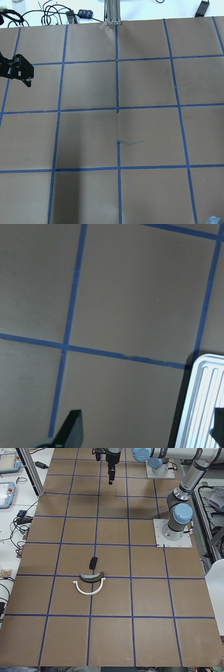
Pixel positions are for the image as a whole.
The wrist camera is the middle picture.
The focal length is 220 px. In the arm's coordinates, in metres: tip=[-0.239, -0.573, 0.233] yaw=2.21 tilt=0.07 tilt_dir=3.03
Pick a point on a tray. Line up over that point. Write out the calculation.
Tray: pixel (209, 401)
Going straight down, the gripper lands at: (131, 359)
Offset right in the picture ≈ 0.148 m
Offset up in the picture ≈ -0.086 m
Picture right, in the arm's axes = (cos(yaw), sin(yaw)) = (cos(2.21), sin(2.21)) = (-0.597, 0.803)
Picture up, in the arm's axes = (-sin(yaw), cos(yaw)) = (-0.803, -0.597)
Move = offset right × picture right + offset up × picture up = 0.148 × (-0.597, 0.803) + (-0.086) × (-0.803, -0.597) = (-0.019, 0.170) m
Target = tip + move = (-0.239, -0.573) + (-0.019, 0.170) = (-0.258, -0.403) m
Length of the move = √((-0.019)² + 0.170²) = 0.171 m
Lined up before the move (within 0.02 m)? 0.171 ≥ 0.02, so no
